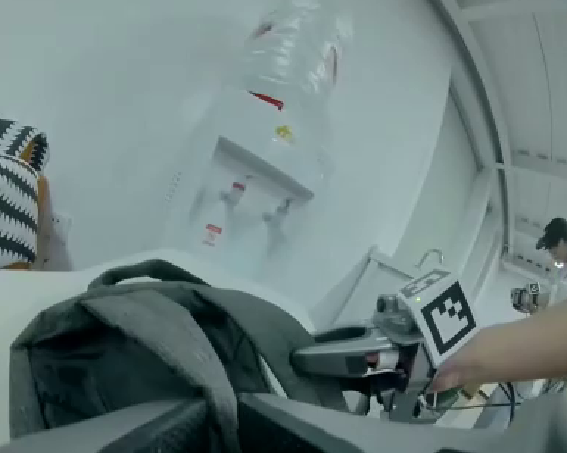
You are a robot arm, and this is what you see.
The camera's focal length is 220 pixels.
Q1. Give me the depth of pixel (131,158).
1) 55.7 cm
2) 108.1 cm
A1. 1

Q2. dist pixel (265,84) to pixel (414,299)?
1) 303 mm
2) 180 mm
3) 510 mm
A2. 3

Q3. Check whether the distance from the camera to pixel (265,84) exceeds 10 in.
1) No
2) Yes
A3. 2

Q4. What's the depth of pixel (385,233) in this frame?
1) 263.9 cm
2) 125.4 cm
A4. 2

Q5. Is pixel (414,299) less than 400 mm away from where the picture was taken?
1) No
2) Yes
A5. 2

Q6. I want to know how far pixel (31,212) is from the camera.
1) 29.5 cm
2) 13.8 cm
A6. 1

